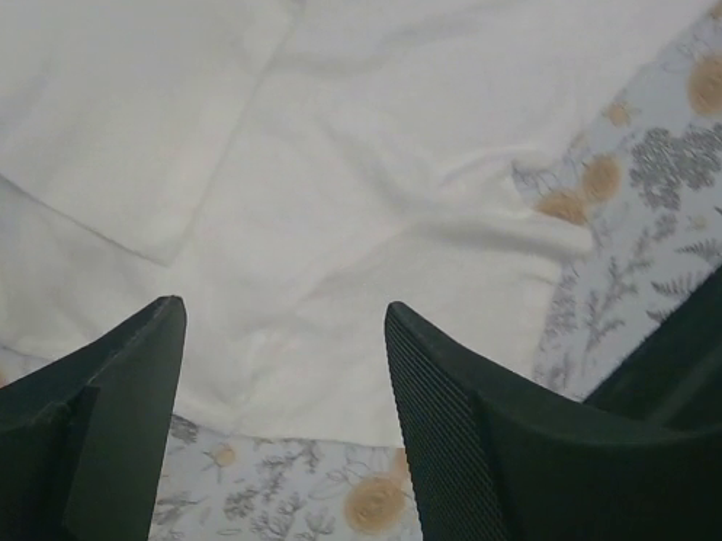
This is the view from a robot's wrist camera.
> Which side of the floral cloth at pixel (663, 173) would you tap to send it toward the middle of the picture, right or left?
Right.
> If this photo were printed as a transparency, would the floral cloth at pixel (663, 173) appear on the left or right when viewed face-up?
Right.
